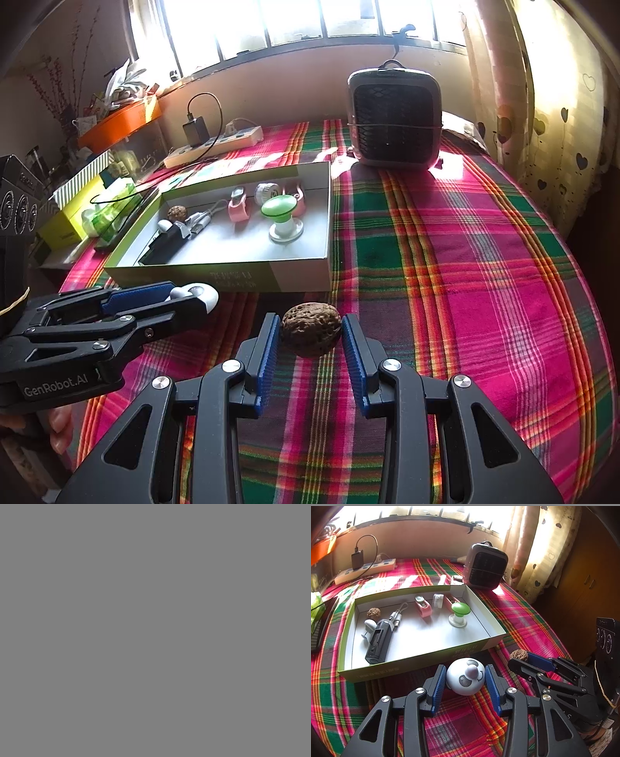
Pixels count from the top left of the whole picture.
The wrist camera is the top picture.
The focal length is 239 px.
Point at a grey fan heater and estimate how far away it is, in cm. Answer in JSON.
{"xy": [395, 116], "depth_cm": 22.5}
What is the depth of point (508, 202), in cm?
21.0
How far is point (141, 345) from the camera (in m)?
0.087
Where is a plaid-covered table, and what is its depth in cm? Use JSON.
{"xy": [484, 271], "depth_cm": 15.7}
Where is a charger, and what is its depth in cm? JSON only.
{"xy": [194, 132], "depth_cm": 44.3}
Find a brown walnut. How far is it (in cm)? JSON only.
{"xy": [311, 334], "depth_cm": 10.8}
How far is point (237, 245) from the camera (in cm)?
22.6
